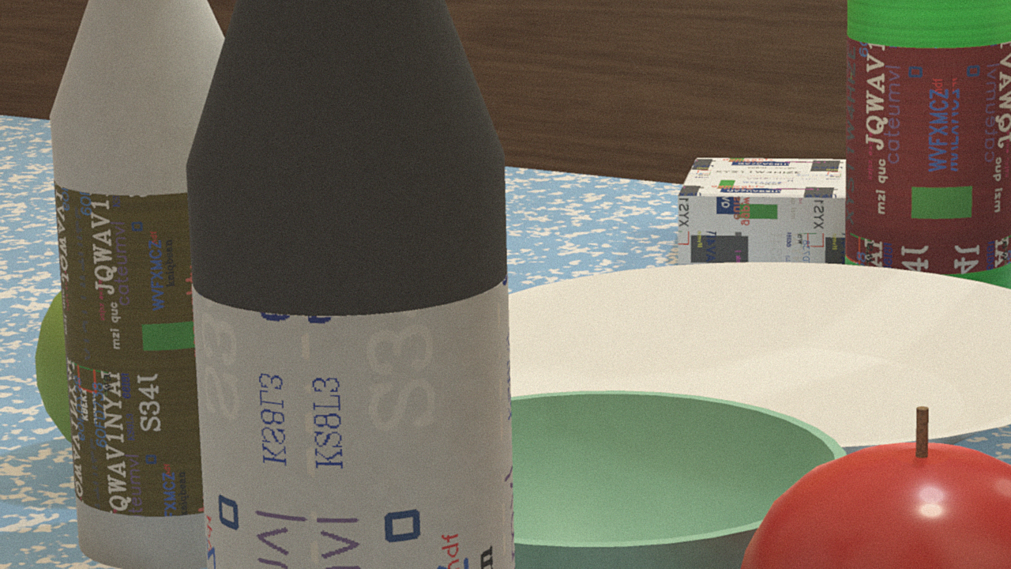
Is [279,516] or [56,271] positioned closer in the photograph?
[279,516]

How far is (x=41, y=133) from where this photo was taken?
1259 mm

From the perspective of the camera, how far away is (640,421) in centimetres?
65.9

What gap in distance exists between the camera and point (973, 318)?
82.8 centimetres

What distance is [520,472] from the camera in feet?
2.15

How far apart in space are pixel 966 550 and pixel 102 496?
257 millimetres

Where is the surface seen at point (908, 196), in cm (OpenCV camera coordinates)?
(13.9, -3.0, 88.1)

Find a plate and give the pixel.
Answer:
(779, 344)

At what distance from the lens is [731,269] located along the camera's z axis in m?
0.88

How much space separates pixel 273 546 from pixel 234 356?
36mm

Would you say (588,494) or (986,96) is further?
(986,96)

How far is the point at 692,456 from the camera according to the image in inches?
25.74

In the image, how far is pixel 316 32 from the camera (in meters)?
0.46

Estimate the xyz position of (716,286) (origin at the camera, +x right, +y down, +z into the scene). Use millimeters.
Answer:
(72, 1, 868)

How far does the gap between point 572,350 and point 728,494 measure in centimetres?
18.6

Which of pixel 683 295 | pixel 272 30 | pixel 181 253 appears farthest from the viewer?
pixel 683 295

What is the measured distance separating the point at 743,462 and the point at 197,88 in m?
0.17

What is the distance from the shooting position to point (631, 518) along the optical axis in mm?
653
